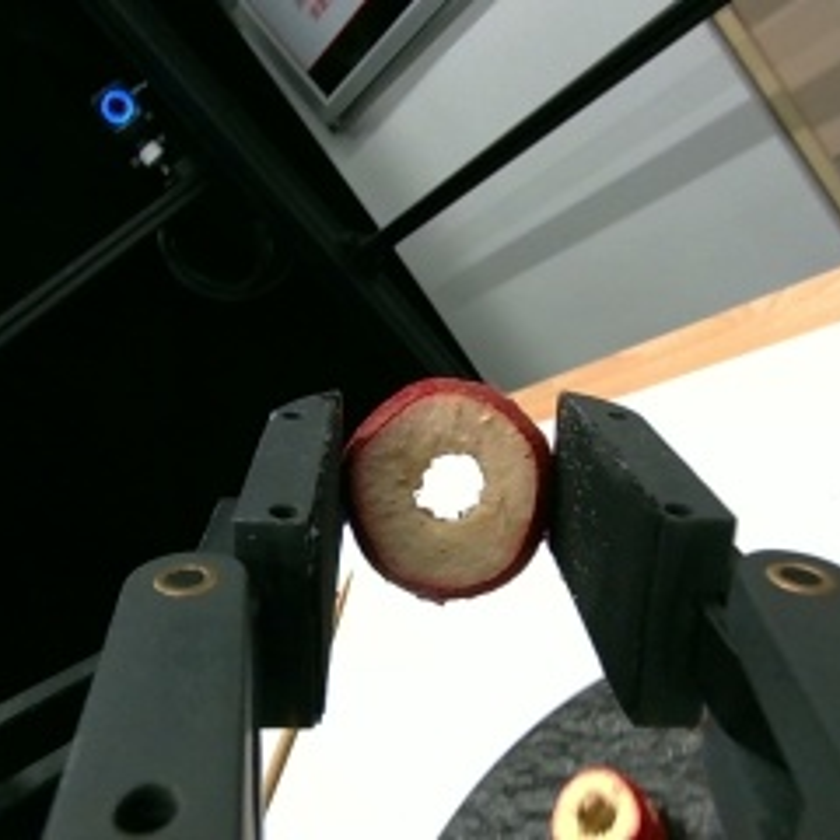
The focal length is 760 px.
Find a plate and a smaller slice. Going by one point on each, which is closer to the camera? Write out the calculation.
Plate: at (516, 796), depth ≈ 24.4 cm
Smaller slice: at (596, 806), depth ≈ 21.2 cm
Compare the depths: 21.2 < 24.4
Answer: smaller slice
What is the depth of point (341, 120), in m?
1.653
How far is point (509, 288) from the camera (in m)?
1.732
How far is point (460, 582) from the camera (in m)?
0.107
